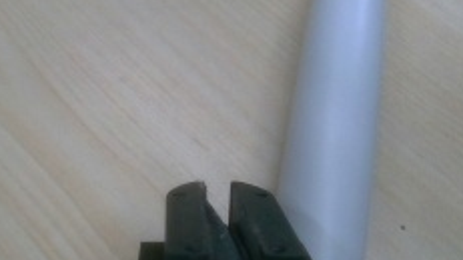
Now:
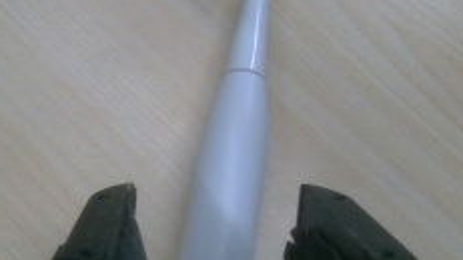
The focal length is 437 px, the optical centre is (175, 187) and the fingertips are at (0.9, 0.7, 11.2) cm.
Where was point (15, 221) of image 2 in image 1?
[109, 94]
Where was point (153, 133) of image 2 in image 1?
[253, 15]
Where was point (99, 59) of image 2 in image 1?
out of view
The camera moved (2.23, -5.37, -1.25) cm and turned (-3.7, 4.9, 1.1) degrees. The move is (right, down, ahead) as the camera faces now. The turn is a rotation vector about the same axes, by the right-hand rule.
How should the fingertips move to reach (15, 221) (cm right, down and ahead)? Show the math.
Match in image 1: (109, 94)
Lens distortion: small
With the camera's turn undone = (109, 94) rotated by (3.7, -4.9, -1.1) degrees = (67, 64)
Parallax in y = 64 - 221 = -157 px
Pixels from centre = 64 - 187 = -123 px
Depth = (focal length × move down - pixels from centre × move ahead) / parallax = (437 × (-5.37) - (-123) × (-1.25)) / (-157) = (-2346.69 - 153.75) / (-157) = -2500.44 / (-157) = 15.9 cm
Right of the camera = (x - centre x) × depth / focal length = (15 - 175) × 15.9 / 437 = -5.8 cm
Down from the camera = (y - centre y) × depth / focal length = (221 - 187) × 15.9 / 437 = 1.2 cm
From the fingertips = (right, down, depth) - fingertips = (-5.8, 1.2, 15.9) - (0.9, 0.7, 11.2) = (-6.7, 0.5, 4.7) cm
Between the fingers? no
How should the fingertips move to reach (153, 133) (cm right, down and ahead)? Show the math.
Match in image 1: (253, 15)
Lens distortion: small
With the camera's turn undone = (253, 15) rotated by (3.7, -4.9, -1.1) degrees = (213, -17)
Parallax in y = -17 - 133 = -150 px
Pixels from centre = -17 - 187 = -204 px
Depth = (focal length × move down - pixels from centre × move ahead) / parallax = (437 × (-5.37) - (-204) × (-1.25)) / (-150) = (-2346.69 - 255) / (-150) = -2601.69 / (-150) = 17.3 cm
Right of the camera = (x - centre x) × depth / focal length = (153 - 175) × 17.3 / 437 = -0.9 cm
Down from the camera = (y - centre y) × depth / focal length = (133 - 187) × 17.3 / 437 = -2.1 cm
From the fingertips = (right, down, depth) - fingertips = (-0.9, -2.1, 17.3) - (0.9, 0.7, 11.2) = (-1.8, -2.8, 6.1) cm
Between the fingers? no
